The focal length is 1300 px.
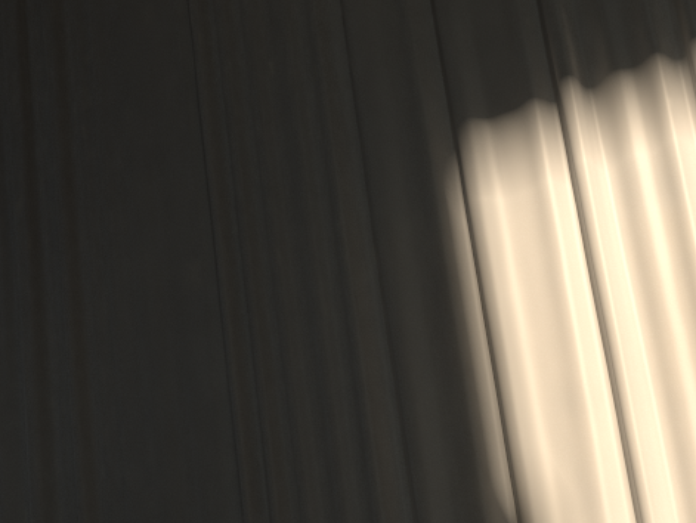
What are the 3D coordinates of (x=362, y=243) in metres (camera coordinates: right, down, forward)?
(0.08, -0.09, 7.27)

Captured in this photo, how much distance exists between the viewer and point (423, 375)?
22.3ft

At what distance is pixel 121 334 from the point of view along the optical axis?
7814 millimetres

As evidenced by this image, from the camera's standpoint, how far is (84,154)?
8363 millimetres

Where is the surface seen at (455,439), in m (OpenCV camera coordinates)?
(0.55, 0.91, 6.62)

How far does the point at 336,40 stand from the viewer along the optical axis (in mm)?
7735

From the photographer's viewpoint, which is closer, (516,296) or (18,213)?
(516,296)

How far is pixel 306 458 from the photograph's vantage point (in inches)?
275

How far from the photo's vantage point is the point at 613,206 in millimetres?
6638

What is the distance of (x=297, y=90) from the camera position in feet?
25.2

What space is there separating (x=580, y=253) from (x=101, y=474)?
122 inches

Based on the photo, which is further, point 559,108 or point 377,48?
point 377,48

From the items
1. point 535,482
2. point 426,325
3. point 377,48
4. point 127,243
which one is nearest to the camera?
point 535,482

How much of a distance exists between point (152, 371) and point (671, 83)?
10.7ft

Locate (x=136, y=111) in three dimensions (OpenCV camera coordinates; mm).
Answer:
(-1314, -917, 8220)

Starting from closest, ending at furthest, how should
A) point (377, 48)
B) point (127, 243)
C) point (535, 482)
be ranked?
point (535, 482) → point (377, 48) → point (127, 243)

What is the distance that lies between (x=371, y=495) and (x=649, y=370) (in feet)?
5.06

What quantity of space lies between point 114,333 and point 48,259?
0.84 meters

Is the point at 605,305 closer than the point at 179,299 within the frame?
Yes

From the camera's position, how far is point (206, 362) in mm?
7472

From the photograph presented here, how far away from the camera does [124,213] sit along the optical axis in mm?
8081

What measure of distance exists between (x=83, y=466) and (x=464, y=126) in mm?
2969

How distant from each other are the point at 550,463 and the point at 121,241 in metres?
3.11
